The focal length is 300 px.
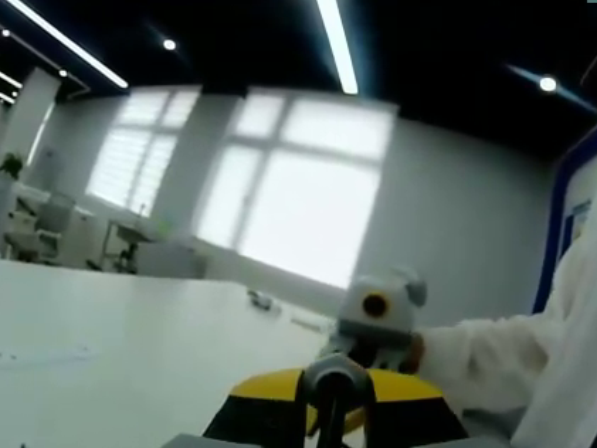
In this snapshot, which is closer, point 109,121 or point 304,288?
point 304,288

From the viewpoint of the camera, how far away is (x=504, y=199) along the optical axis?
6.563ft

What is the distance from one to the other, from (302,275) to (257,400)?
2.377 m

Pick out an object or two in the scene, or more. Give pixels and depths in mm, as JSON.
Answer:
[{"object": "gland", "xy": [332, 379], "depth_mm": 93}]

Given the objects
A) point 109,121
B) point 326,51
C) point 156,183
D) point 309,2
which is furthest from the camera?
point 109,121

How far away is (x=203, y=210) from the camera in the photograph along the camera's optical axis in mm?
2799

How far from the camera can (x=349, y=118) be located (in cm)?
252.8

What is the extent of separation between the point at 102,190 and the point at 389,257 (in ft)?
11.436

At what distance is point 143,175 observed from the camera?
3.099 metres

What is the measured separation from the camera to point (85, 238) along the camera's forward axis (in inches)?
104.93

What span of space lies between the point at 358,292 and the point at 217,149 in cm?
284.6

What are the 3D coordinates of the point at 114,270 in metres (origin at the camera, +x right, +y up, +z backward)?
(-2.033, -0.477, -2.806)

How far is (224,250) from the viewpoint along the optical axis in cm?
267.2

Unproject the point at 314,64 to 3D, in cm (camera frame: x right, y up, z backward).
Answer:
(10.8, 143.3, -242.1)

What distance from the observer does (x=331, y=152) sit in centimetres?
252.1

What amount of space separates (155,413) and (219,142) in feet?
9.071

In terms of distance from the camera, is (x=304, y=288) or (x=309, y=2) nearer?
(x=309, y=2)

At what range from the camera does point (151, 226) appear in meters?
2.947
